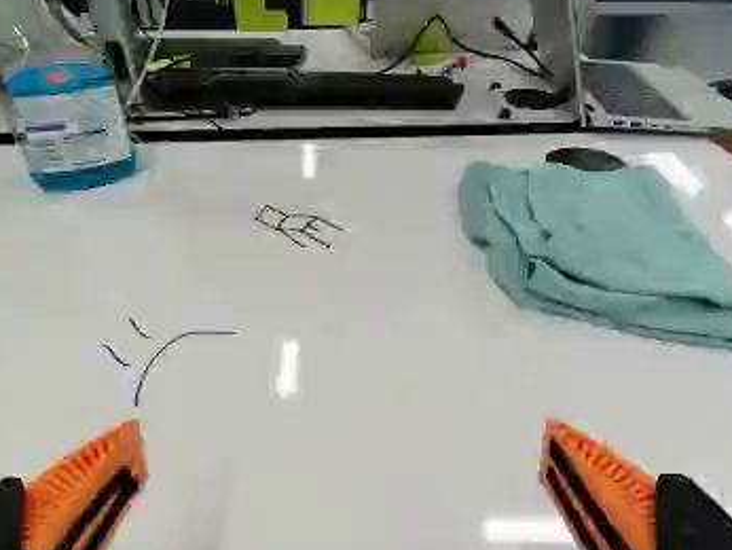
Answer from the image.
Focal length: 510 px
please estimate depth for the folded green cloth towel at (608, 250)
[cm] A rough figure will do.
43 centimetres.
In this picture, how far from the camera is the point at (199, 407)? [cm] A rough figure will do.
28 centimetres.
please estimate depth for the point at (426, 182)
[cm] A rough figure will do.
57 centimetres.
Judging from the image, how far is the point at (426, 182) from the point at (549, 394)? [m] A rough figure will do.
0.32 metres.
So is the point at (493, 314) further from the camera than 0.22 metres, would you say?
Yes.
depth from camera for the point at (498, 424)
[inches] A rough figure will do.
11 inches.
